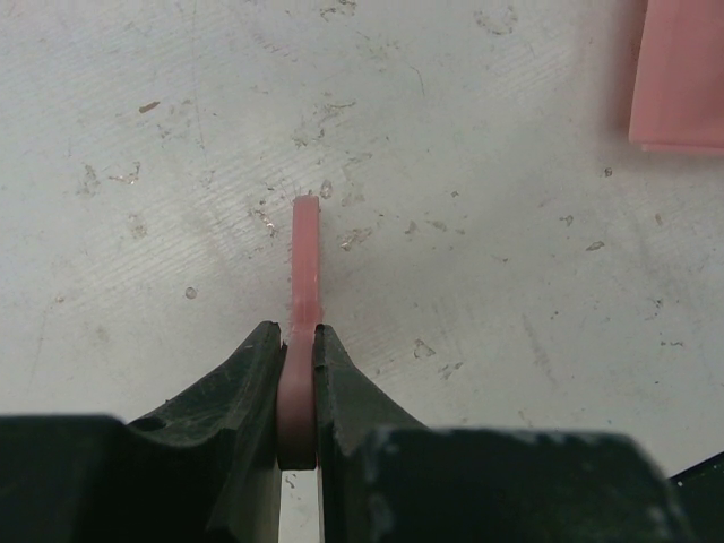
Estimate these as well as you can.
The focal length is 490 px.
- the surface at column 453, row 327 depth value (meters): 0.303
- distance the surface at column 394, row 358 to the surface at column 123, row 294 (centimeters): 16.6
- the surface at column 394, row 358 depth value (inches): 11.8
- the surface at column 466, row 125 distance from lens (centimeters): 29.6
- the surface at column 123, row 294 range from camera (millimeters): 276
